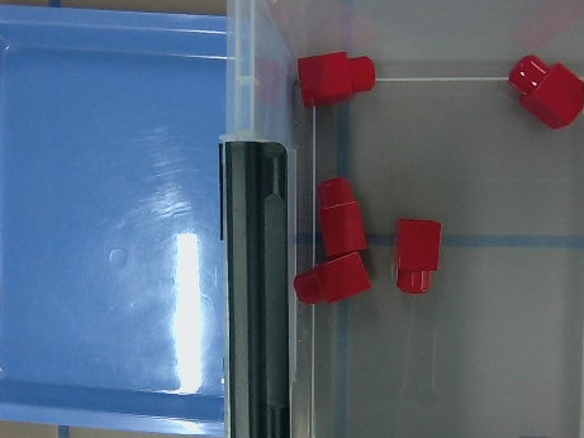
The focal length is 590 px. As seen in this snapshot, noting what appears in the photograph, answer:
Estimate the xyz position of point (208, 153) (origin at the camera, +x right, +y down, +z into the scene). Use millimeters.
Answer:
(-69, -54, 488)

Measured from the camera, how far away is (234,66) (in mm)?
318

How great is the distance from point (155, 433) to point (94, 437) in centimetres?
5.5

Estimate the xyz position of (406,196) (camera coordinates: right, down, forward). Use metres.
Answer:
(0.093, -0.018, 0.482)

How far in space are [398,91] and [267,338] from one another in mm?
254

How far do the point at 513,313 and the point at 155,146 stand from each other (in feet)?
1.072

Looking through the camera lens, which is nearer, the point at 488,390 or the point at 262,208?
the point at 262,208

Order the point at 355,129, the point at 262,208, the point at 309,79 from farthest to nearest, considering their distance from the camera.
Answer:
the point at 355,129
the point at 309,79
the point at 262,208

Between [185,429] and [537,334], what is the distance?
0.982 ft

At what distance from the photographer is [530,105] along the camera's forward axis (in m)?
0.461

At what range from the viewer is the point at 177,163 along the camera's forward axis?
0.490 metres

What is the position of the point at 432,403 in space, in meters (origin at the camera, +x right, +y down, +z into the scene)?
(0.118, 0.154, 0.486)

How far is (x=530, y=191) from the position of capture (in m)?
0.479

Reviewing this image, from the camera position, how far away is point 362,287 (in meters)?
0.450

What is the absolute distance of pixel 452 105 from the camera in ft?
1.567

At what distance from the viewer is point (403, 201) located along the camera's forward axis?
1.582 feet

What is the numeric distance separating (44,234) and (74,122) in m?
0.098

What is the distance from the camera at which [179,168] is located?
490 mm

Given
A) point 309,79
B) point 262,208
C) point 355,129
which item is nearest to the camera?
point 262,208

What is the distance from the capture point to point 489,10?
1.237 feet

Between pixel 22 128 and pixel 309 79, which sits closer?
pixel 309 79

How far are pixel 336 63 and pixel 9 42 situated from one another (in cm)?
26.8
